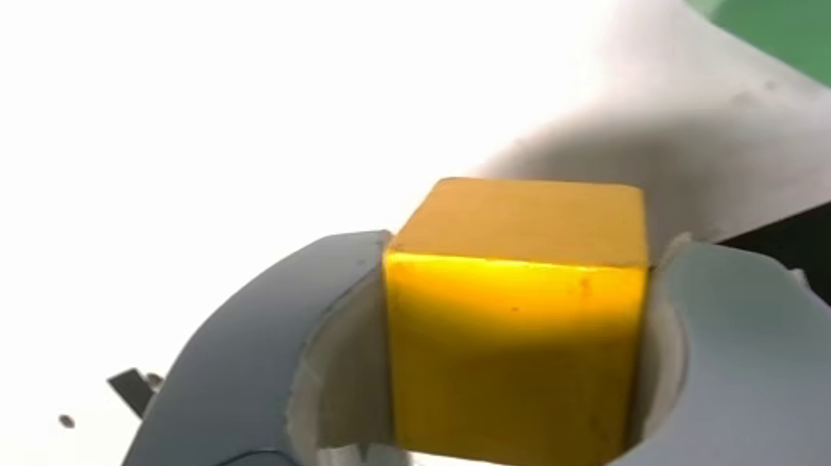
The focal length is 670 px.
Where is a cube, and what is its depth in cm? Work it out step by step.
Pixel: (518, 320)
Edges: (387, 317), (640, 332)
Size in pixels = √((640 - 387)² + (332 - 317)²) = 253 px
Real size ≈ 3.9 cm
Distance from the camera = focal length × real size / size in pixels = 670 × 3.9 / 253 = 10.3 cm
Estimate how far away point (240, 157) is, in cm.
22.8
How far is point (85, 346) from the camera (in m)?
0.291
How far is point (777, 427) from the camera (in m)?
0.067
